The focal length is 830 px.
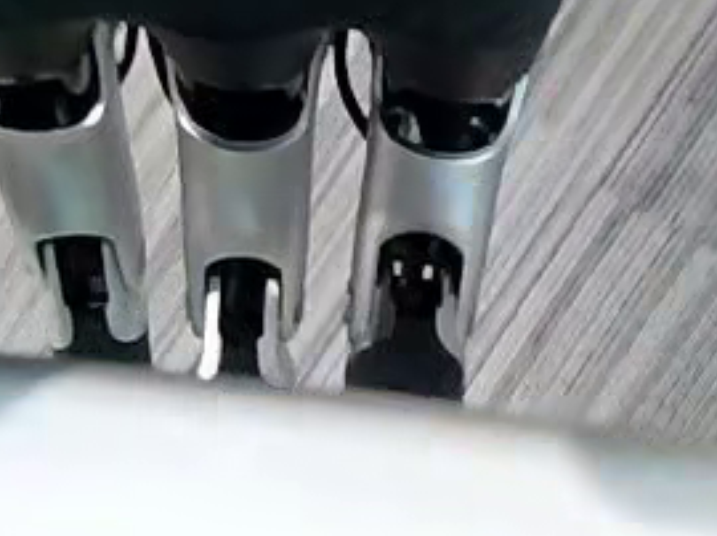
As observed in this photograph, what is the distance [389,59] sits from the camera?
0.296 ft

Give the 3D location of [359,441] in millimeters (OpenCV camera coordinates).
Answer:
(0, 11, 54)

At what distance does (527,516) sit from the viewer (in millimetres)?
50

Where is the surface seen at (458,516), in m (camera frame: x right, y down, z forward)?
(0.006, 0.015, 0.051)

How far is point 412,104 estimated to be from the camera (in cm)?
9.9

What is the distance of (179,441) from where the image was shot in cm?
5.6

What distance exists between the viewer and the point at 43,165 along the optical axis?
0.13 meters

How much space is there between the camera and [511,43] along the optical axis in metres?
0.08

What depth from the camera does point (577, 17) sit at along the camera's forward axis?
2.429 ft

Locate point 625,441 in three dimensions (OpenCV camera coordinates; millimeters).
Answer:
(17, 11, 53)

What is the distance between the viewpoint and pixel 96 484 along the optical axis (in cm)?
5.6

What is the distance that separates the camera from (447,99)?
3.81 inches
